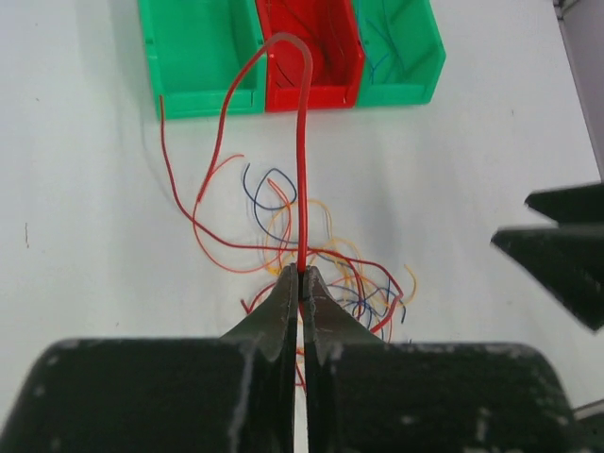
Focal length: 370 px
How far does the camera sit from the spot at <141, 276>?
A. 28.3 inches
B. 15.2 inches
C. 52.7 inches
B

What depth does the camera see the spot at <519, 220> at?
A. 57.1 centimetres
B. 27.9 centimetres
A

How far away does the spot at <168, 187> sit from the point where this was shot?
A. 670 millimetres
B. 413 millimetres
B

